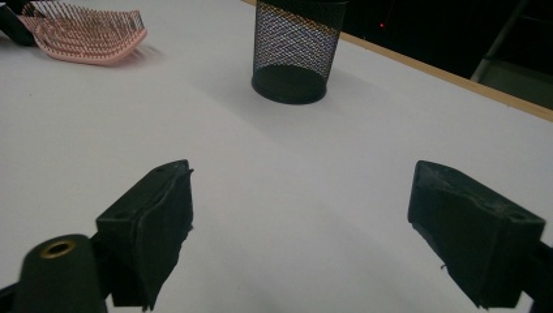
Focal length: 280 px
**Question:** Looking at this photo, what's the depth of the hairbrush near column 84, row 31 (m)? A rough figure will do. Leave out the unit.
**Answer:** 0.32

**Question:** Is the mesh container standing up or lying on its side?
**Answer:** It is standing upright.

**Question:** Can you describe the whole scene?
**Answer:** A pink hairbrush and a black mesh cup are on a white table. Two dark gripper fingers reach in from the left and right sides, with an empty stretch of table between them. The area beyond the table is dark.

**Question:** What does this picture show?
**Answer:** It shows a robot gripper's view of a white table with a black mesh cup and a pink brush on it.

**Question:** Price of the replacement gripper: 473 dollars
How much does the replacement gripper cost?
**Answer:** It costs 473 dollars.

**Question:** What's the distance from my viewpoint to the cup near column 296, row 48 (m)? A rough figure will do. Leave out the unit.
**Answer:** 0.25

